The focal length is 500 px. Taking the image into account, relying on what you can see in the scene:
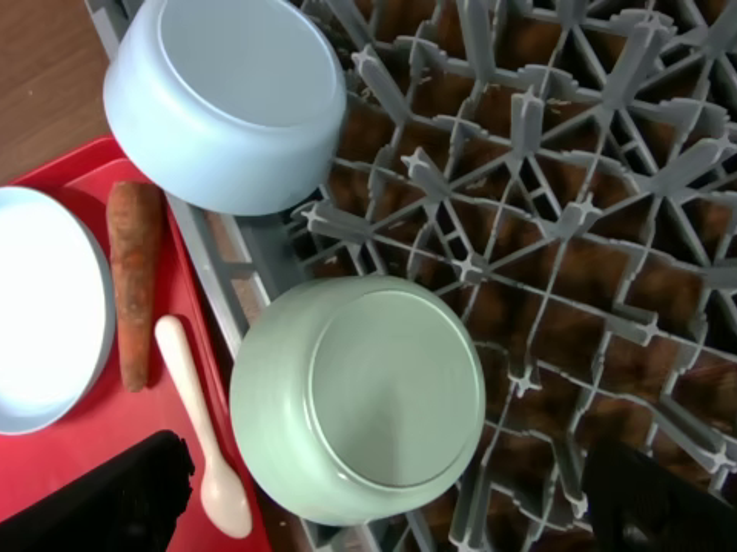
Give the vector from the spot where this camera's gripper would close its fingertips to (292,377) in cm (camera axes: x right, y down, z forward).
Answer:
(-3.1, 0.4, 9.4)

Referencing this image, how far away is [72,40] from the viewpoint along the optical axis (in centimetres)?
38.9

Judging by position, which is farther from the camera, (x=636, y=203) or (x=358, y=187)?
(x=358, y=187)

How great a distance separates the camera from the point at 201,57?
8.34 inches

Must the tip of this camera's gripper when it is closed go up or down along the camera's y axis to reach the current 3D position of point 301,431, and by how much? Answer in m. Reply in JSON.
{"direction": "down", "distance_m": 0.023}

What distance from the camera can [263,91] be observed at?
0.222 metres

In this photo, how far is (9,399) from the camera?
1.295 feet

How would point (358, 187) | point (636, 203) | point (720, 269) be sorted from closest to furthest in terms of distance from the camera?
point (720, 269), point (636, 203), point (358, 187)

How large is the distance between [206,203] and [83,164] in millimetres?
196

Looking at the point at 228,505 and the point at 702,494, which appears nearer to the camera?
the point at 702,494

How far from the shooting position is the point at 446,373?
0.217 m

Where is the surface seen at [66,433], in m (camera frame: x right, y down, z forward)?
(-0.229, 0.120, 0.383)

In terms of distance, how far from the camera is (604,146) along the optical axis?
0.852 feet

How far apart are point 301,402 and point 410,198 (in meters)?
0.154

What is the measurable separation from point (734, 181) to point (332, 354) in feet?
0.724

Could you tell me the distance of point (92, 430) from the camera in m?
0.375

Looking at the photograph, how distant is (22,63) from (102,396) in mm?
274

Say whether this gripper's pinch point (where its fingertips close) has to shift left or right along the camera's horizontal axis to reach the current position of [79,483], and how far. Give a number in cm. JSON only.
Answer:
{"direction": "left", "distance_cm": 4.4}

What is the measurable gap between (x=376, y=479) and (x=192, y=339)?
0.204 m

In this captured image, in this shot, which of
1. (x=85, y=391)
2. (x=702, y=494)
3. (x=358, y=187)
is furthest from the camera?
(x=85, y=391)

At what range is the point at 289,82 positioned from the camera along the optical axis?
9.09 inches

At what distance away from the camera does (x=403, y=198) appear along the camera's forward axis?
0.299 metres

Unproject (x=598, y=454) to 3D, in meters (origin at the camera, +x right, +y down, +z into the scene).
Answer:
(0.042, 0.032, 0.088)

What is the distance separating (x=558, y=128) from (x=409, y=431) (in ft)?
0.579

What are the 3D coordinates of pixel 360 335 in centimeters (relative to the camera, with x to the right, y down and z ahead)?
(-0.3, 2.4, 20.4)

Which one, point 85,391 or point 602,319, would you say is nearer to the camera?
point 602,319

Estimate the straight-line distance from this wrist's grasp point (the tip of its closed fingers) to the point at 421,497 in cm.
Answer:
11.8
